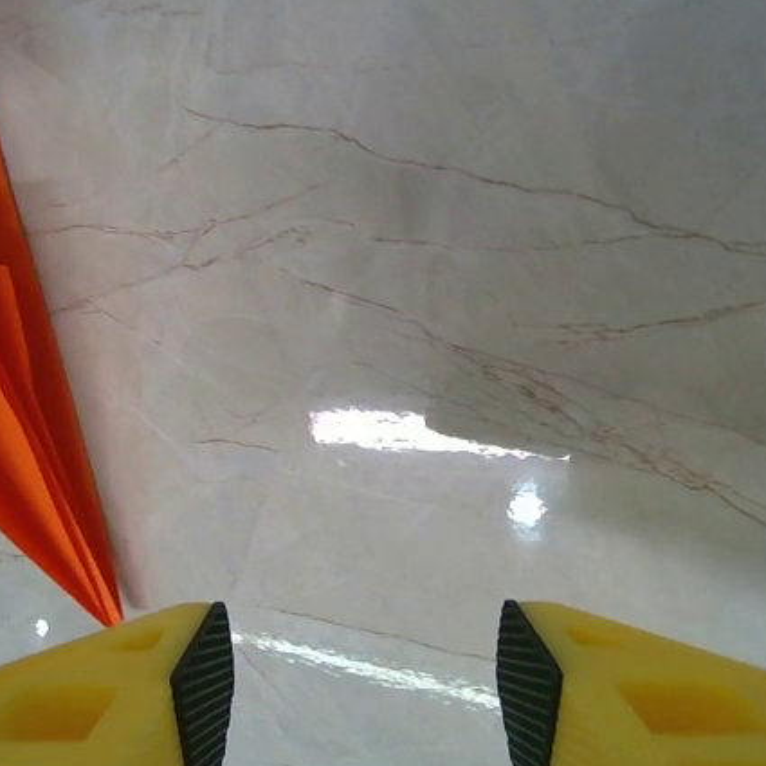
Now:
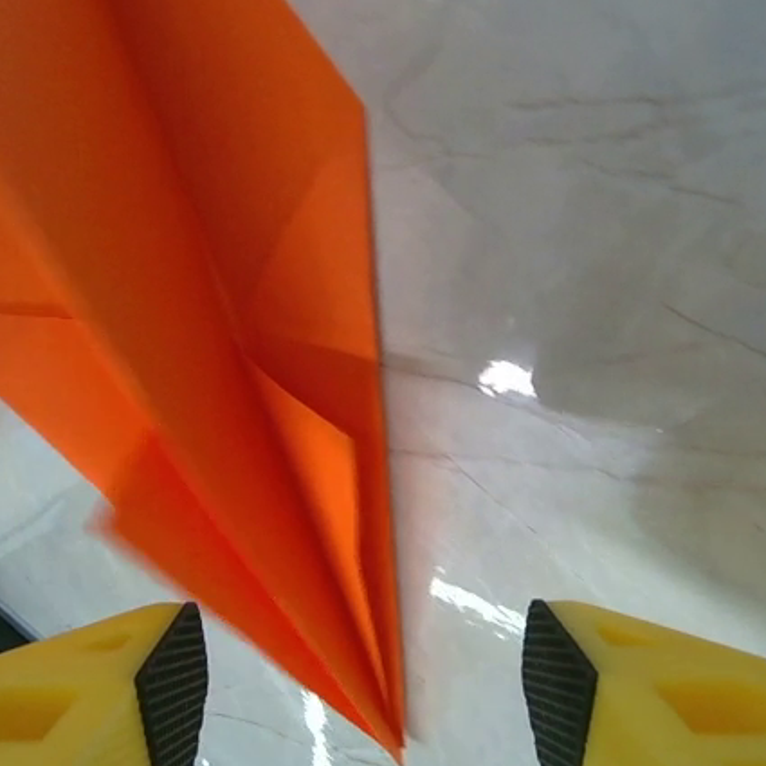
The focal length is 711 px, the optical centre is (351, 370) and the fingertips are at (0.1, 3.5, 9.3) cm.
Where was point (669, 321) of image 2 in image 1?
[189, 120]
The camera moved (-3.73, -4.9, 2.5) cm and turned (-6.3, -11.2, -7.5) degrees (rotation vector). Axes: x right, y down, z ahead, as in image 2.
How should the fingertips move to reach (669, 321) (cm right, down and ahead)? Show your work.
Match in image 1: (189, 120)
Lens distortion: small
Corrected for the turn = (189, 120) rotated by (6.3, 11.2, 7.5) degrees = (366, 24)
Shift in x = 366 - 669 = -303 px
Pixels from centre = 366 - 351 = 15 px
Depth = (focal length · move right - pixels from centre · move ahead) / shift = (711 · (-3.73) - 15 · 2.5) / (-303) = (-2652.03 - 37.5) / (-303) = -2689.53 / (-303) = 8.9 cm
Right of the camera = (x - centre x) · depth / focal length = (669 - 351) · 8.9 / 711 = 4.0 cm
Down from the camera = (y - centre y) · depth / focal length = (321 - 370) · 8.9 / 711 = -0.6 cm
Offset = (right, down, depth) - fingertips = (4.0, -0.6, 8.9) - (0.1, 3.5, 9.3) = (3.9, -4.1, -0.4) cm
Between the fingers? no
